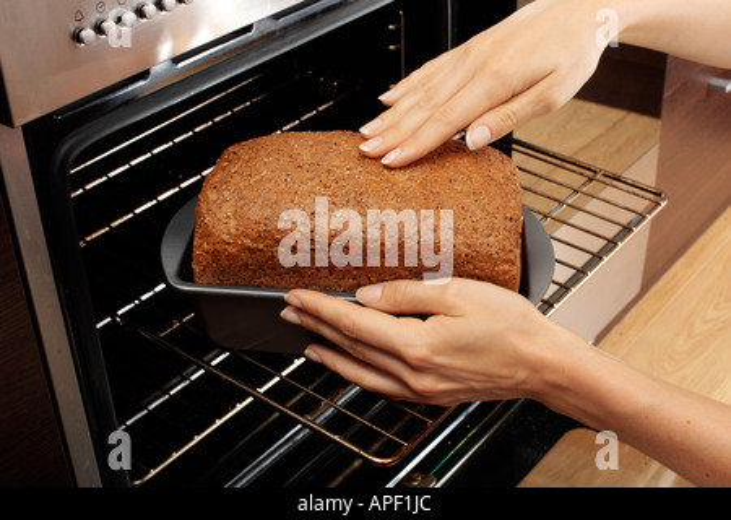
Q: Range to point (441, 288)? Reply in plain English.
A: Seen from the camera, point (441, 288) lies at a depth of 79.9 cm.
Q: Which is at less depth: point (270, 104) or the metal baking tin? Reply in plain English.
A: Between the metal baking tin and point (270, 104), the nearer to the camera turns out to be the metal baking tin.
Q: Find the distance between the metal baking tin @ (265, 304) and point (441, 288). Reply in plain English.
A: In the real scene, the metal baking tin @ (265, 304) and point (441, 288) are separated by 11.0 cm, point to point.
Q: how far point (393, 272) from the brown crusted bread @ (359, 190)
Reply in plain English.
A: From point (393, 272) to the brown crusted bread @ (359, 190) it is 5.6 cm.
